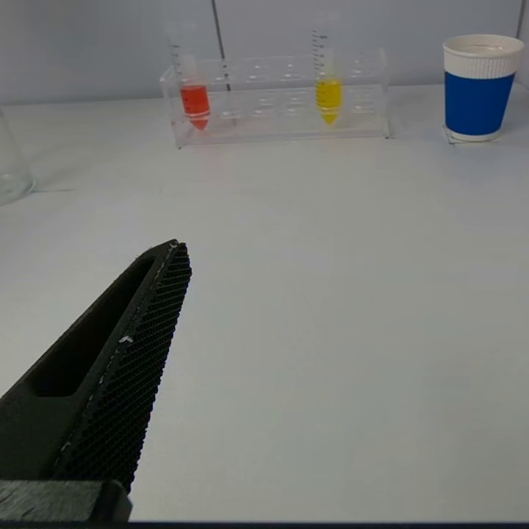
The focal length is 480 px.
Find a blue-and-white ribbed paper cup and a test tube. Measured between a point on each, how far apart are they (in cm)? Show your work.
Blue-and-white ribbed paper cup: at (480, 56), depth ≈ 44.0 cm
Test tube: at (330, 111), depth ≈ 51.3 cm
Difference in the image plane ≈ 14.1 cm
Depth difference = 51.3 − 44.0 = 7.3 cm
Straight-line distance = √(difference in the image plane² + depth difference²) = √(14.1² + 7.3²) = 15.9 cm
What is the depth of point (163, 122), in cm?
59.2
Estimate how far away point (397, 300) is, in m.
0.32
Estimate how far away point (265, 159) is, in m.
0.49
